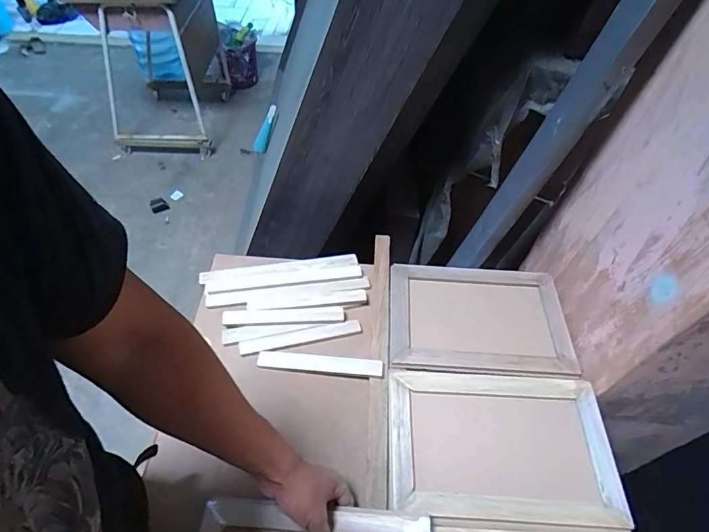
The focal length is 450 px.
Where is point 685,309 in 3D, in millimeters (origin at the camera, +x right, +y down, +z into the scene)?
(379, 51, 525)

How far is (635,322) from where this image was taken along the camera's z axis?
24.10 inches

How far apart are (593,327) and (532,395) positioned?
0.502 feet

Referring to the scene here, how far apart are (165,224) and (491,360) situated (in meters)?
1.705

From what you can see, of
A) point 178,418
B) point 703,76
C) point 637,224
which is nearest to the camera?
point 178,418

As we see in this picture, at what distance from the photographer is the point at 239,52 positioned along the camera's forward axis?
2.483m

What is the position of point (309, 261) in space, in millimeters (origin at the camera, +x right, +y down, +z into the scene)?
(-86, -7, 844)

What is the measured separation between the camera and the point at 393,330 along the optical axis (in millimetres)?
755

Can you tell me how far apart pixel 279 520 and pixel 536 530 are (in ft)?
1.052

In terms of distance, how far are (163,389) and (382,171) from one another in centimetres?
79.9

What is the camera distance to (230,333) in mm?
746

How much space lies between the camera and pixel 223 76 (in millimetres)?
2586

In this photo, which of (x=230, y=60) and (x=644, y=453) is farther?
(x=230, y=60)

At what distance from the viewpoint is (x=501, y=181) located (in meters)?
0.910

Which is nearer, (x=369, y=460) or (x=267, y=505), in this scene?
(x=267, y=505)

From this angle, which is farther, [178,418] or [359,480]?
[359,480]

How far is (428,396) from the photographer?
66.6cm

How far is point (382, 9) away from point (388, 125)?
16.9 centimetres

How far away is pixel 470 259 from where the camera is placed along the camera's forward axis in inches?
37.29

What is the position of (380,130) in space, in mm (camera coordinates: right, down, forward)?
(44, -230, 765)

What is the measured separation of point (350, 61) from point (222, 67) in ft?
7.358

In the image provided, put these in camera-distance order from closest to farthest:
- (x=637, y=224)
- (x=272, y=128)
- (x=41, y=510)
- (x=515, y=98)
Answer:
(x=41, y=510) → (x=637, y=224) → (x=515, y=98) → (x=272, y=128)

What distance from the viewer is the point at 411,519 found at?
1.781ft
